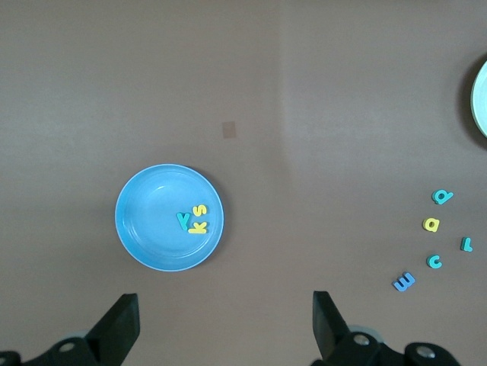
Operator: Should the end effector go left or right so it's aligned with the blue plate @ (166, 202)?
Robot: left
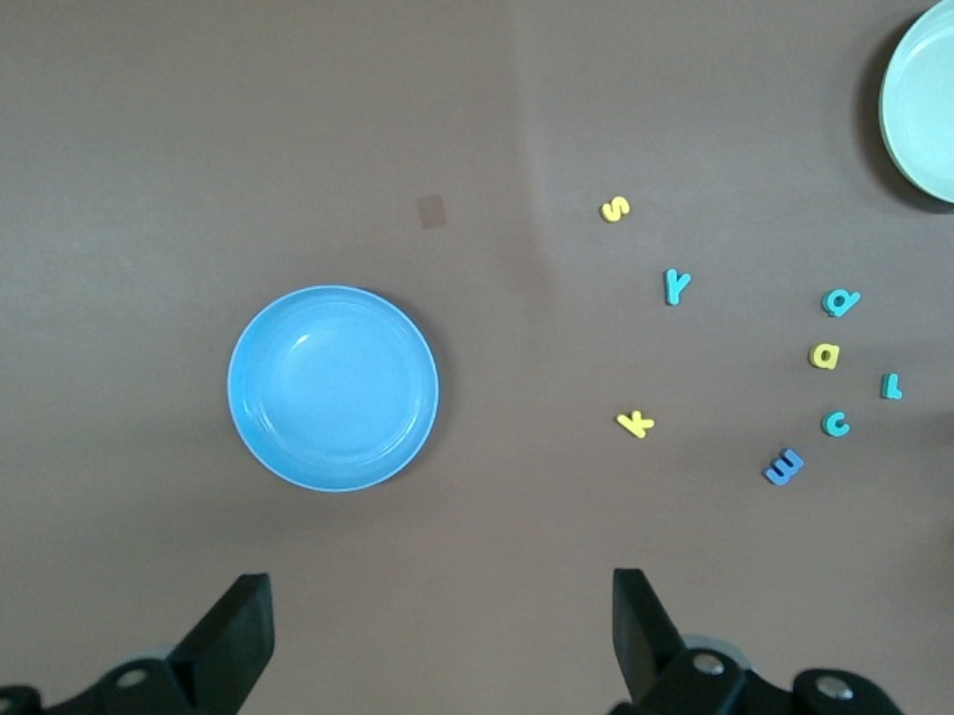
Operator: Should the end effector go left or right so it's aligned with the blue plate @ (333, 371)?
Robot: left
